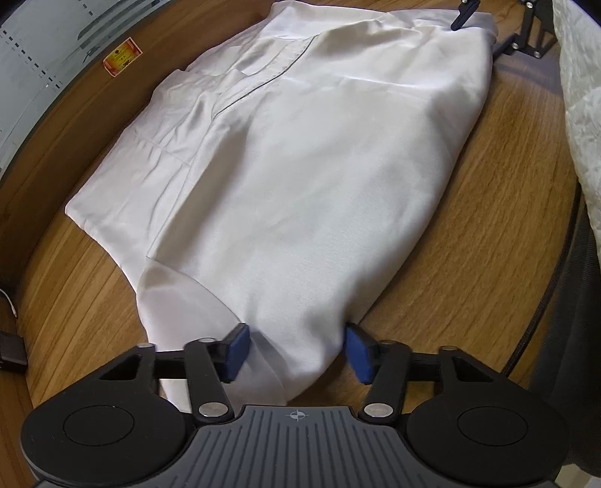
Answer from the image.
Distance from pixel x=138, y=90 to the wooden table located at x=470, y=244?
around 49.3 cm
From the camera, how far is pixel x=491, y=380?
around 6.4 cm
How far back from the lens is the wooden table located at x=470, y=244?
around 17.5 cm
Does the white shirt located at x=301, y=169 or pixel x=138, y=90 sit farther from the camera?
pixel x=138, y=90
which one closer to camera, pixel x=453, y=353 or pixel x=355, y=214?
pixel x=453, y=353
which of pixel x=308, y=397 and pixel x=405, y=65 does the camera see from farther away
pixel x=405, y=65
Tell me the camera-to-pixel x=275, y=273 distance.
around 17.4 cm
